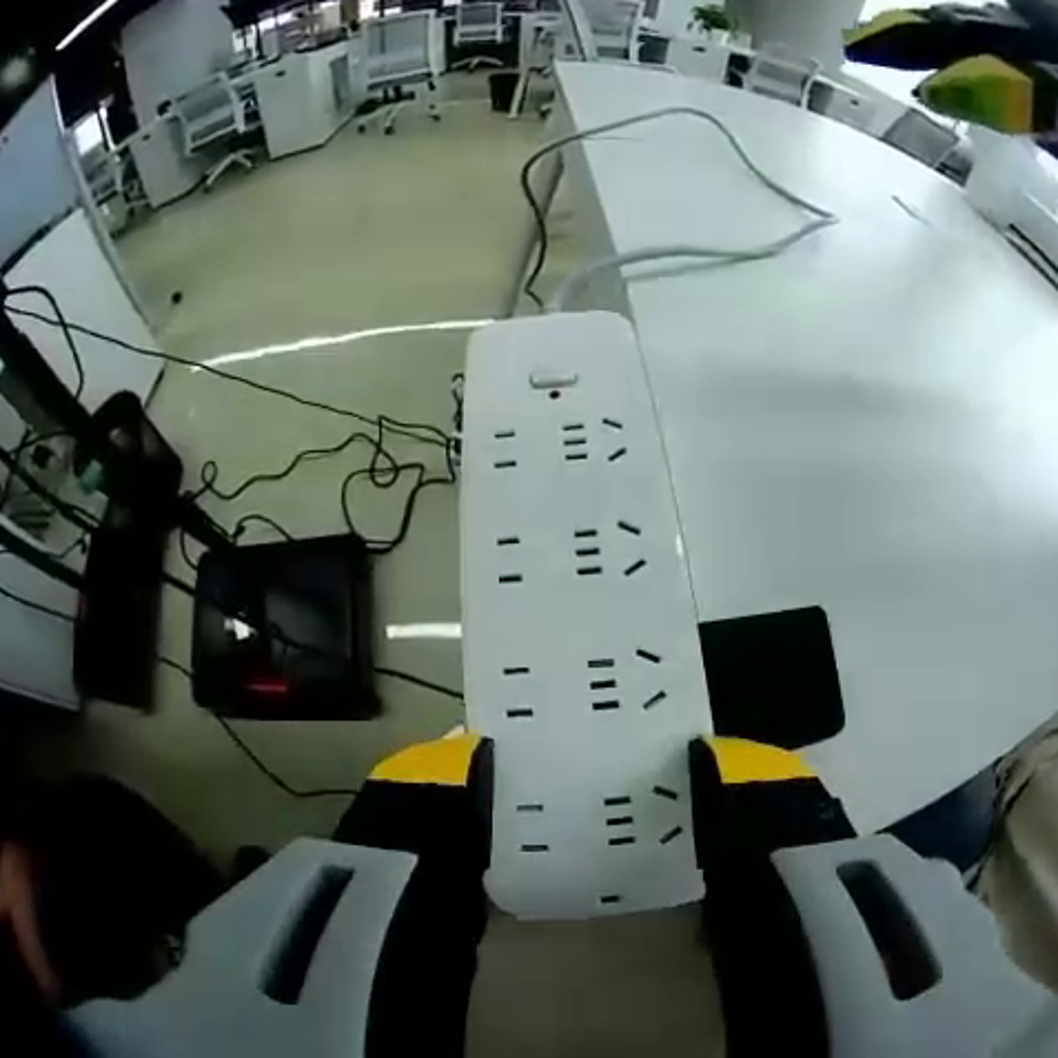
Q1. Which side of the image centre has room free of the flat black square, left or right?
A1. left

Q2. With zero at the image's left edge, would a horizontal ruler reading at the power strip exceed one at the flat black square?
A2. no

